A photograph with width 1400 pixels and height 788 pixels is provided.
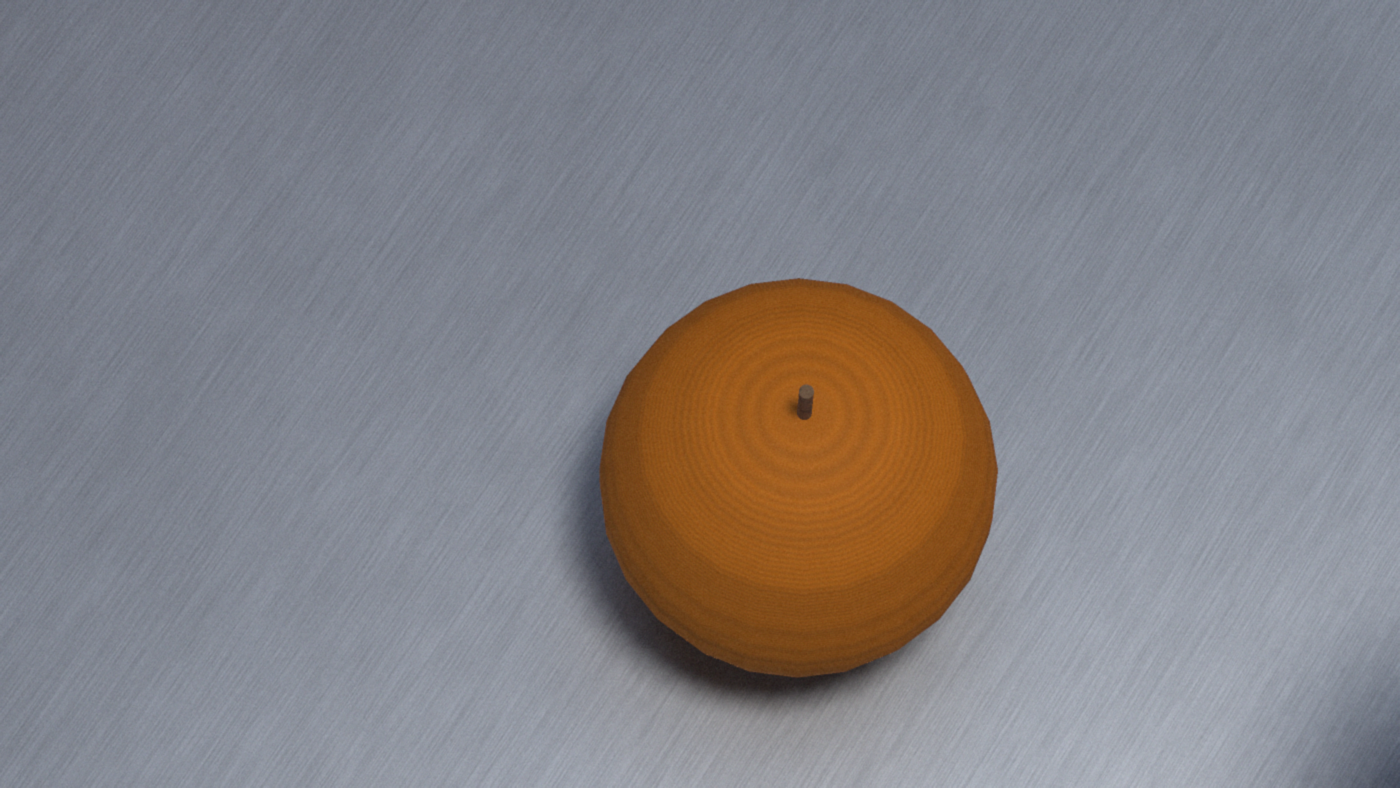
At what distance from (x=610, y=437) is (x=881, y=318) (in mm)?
51

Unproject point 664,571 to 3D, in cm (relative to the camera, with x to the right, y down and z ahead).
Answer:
(-0.6, 3.0, 73.2)

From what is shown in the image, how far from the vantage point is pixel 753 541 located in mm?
721

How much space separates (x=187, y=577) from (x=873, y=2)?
17.1 centimetres

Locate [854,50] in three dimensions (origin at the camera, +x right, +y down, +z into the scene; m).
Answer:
(0.029, -0.065, 0.818)

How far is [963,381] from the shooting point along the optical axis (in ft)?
2.44

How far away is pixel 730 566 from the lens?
0.72m

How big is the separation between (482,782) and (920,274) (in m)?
0.13

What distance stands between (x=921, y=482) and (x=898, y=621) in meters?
0.03

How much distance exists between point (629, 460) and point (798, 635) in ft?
0.14

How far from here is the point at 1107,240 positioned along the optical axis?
2.640ft

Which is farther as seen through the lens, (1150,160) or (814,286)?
(1150,160)

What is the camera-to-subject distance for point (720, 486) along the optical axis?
0.72 metres

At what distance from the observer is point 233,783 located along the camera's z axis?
0.77m

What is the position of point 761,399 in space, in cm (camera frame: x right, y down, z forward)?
(1.0, 0.1, 72.4)

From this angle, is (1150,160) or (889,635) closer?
(889,635)

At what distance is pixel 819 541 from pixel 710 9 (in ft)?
0.46

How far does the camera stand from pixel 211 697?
771mm

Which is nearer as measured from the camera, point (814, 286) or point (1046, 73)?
point (814, 286)

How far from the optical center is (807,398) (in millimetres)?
713

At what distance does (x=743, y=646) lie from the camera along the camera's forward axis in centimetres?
73.6
